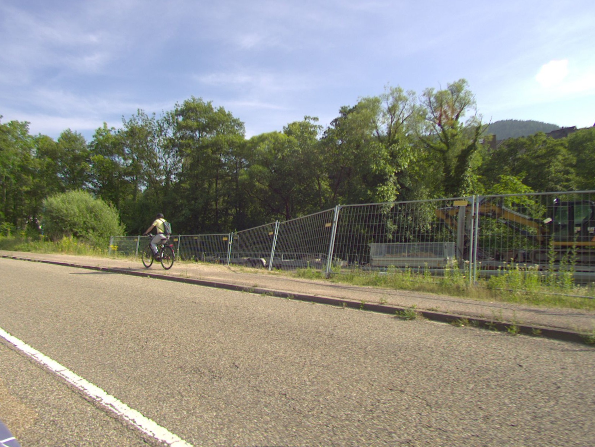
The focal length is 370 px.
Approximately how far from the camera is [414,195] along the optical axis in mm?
23647

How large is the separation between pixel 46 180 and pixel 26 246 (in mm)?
21162

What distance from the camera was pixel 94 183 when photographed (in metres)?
42.1

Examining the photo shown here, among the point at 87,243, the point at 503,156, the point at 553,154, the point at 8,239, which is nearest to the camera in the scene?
the point at 87,243

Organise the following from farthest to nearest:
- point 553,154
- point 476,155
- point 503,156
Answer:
point 503,156 → point 553,154 → point 476,155

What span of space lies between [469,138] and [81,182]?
39454 mm

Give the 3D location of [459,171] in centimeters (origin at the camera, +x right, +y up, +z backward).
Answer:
(1074, 338, -2548)

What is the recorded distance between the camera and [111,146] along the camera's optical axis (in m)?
38.4

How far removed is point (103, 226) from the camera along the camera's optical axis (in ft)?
79.1

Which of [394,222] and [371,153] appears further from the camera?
[394,222]

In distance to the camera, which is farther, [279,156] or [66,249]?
[279,156]

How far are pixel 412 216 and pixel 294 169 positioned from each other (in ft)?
31.6

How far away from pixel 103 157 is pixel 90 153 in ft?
4.41

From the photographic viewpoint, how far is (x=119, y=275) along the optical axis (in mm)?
11187

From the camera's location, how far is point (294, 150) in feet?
82.5

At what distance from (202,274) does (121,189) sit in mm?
33340

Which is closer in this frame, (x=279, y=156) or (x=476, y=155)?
(x=476, y=155)

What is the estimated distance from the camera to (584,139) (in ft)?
206

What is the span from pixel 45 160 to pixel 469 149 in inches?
1499

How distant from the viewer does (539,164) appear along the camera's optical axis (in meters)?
54.2

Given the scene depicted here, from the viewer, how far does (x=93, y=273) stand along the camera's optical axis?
1188 centimetres

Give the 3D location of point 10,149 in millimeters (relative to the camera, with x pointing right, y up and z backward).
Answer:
(-31128, 7848, -38242)

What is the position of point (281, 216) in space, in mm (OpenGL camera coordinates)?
(-1582, 624, -35388)
